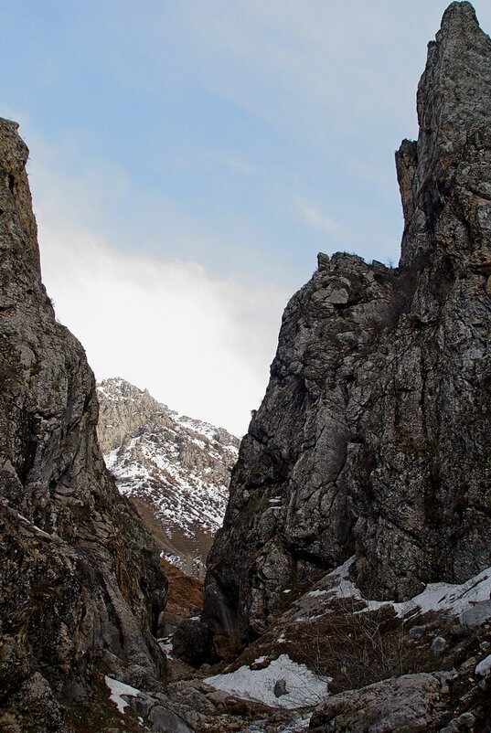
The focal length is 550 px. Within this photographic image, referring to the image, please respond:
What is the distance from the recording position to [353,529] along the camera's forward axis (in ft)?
118

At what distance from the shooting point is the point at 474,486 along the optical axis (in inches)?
1072

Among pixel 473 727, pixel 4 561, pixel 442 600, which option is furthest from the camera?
pixel 442 600

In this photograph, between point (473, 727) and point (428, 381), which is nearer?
point (473, 727)

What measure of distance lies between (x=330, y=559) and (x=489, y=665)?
1169 inches

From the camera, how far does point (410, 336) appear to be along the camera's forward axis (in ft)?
121

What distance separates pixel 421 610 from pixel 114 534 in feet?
48.9

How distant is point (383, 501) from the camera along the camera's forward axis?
31578 mm

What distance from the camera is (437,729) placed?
27.6ft

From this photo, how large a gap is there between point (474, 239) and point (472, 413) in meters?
12.1

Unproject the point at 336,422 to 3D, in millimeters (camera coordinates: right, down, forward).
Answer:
(7046, 4377, 42688)

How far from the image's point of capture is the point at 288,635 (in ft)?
96.7

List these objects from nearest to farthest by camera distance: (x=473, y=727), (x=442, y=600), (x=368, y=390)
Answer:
(x=473, y=727), (x=442, y=600), (x=368, y=390)

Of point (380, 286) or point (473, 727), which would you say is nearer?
point (473, 727)

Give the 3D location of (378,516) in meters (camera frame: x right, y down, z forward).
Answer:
(7.74, 8.72, 31.80)

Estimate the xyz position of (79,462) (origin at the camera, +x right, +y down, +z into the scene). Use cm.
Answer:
(-853, 494, 2811)

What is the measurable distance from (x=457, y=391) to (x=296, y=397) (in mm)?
20313

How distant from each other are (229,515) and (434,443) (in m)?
24.1

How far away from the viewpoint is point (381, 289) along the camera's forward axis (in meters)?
52.1

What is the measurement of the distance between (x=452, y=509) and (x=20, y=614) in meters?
22.0

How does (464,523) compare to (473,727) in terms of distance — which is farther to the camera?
(464,523)

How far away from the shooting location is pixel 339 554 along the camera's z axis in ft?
121

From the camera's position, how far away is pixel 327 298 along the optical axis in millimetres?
51562
